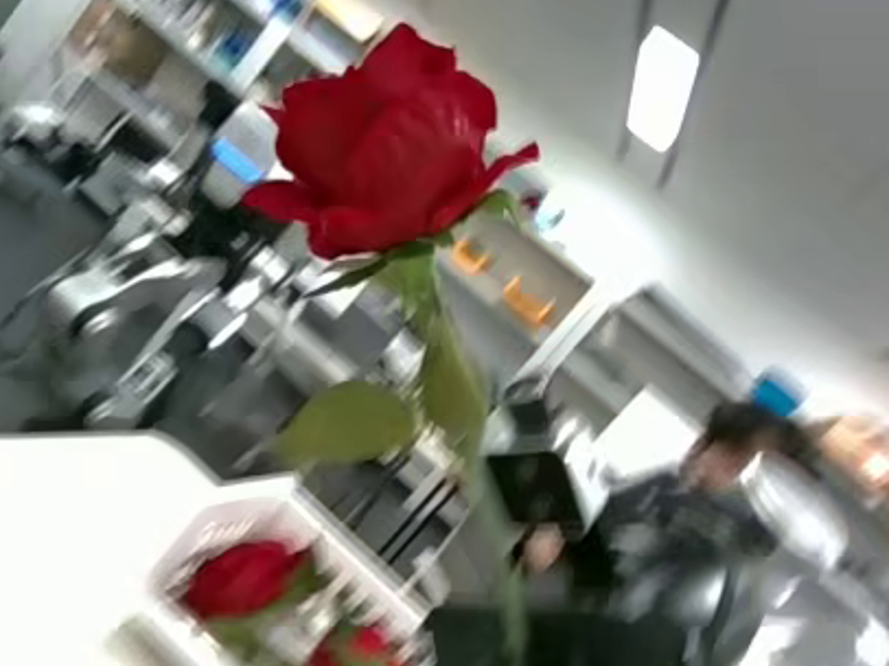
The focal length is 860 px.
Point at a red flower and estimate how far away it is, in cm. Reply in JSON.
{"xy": [244, 579], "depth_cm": 74.8}
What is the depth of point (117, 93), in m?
5.766
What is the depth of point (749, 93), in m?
3.947
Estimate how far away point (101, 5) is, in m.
5.897
